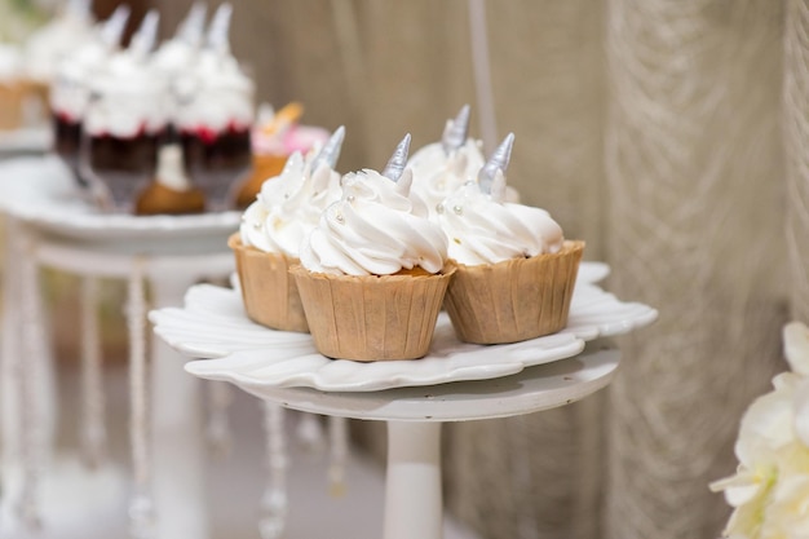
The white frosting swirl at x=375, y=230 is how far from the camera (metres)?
0.704m

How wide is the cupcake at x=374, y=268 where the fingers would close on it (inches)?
2.5in

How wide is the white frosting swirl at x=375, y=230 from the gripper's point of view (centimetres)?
5.7cm

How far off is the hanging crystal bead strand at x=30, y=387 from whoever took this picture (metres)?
1.116m

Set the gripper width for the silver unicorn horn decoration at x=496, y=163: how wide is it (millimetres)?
9mm

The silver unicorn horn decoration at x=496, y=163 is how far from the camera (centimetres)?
74.7cm

